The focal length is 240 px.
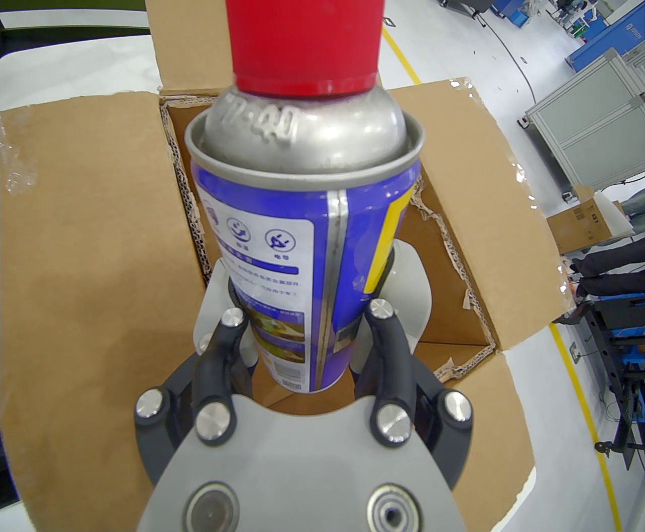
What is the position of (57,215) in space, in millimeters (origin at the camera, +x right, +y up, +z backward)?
(-155, 24, -135)

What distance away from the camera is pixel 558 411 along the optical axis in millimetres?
1284

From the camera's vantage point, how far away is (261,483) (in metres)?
0.05

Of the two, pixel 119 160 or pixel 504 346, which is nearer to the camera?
pixel 119 160

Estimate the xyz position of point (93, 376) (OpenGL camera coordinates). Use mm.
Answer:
(-120, -66, -123)

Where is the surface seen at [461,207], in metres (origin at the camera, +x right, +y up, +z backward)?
(0.156, 0.050, -0.248)

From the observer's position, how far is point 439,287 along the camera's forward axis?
26.7 centimetres

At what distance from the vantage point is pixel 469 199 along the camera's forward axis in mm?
251

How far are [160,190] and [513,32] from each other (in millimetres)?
5302

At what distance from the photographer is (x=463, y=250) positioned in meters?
0.24

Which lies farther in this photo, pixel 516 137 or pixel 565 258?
pixel 516 137

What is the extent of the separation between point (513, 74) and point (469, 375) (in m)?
4.00

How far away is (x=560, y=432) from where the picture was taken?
1244 millimetres

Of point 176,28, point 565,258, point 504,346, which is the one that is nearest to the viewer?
point 176,28

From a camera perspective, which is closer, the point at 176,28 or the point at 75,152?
the point at 75,152

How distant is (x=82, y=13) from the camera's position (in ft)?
2.29

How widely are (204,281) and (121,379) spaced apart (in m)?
0.07

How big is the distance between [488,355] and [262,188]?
0.27m

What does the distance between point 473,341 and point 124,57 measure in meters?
0.61

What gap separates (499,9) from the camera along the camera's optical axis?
3.02 metres

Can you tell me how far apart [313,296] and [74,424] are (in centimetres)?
15.4

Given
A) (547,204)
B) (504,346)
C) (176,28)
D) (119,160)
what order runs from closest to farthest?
(119,160) → (176,28) → (504,346) → (547,204)

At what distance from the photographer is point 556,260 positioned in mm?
250
